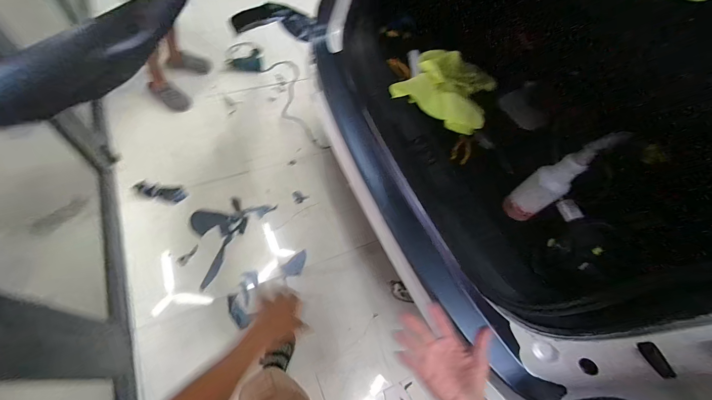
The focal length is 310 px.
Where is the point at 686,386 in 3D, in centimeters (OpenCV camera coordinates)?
(54.0, 30.5, 50.3)

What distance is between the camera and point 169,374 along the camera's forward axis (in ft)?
3.908

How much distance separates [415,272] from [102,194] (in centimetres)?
141.9

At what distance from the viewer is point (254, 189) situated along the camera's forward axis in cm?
161.8

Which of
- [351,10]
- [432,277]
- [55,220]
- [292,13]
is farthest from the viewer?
[292,13]

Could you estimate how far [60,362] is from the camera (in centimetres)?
91.5

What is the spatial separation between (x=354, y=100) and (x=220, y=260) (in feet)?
3.085

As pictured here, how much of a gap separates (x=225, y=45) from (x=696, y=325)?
2.705 m

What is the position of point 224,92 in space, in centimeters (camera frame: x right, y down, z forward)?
(-80.3, -65.5, 188.2)

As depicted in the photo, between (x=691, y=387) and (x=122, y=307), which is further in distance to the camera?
(x=122, y=307)

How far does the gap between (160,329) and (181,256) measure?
0.302 metres

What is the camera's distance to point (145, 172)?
5.167ft

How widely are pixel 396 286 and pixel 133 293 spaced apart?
3.500 feet

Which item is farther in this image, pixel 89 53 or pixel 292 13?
pixel 292 13

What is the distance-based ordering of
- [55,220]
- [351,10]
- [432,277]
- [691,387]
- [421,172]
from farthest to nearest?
[55,220] > [351,10] > [421,172] > [432,277] > [691,387]

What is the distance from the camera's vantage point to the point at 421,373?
0.444m

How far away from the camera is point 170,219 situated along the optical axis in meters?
1.429

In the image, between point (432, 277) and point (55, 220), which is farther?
point (55, 220)

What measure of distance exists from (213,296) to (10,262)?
34.77 inches

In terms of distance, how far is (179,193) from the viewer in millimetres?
1511

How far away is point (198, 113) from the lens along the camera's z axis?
6.005 ft

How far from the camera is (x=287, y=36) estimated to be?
2276 millimetres

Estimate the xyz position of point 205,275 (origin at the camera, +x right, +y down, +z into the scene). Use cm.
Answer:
(-66.5, 33.2, 136.4)
